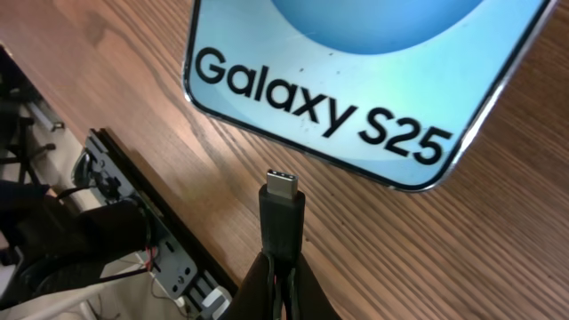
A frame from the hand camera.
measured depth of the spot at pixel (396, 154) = 67 mm
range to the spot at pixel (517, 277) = 201 mm
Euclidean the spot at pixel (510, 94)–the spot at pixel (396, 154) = 181 mm
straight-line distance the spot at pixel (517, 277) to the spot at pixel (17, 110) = 2978 mm
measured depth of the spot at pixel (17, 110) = 2177 mm
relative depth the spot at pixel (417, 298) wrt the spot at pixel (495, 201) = 33 mm
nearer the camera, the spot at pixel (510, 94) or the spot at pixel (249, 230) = the spot at pixel (510, 94)
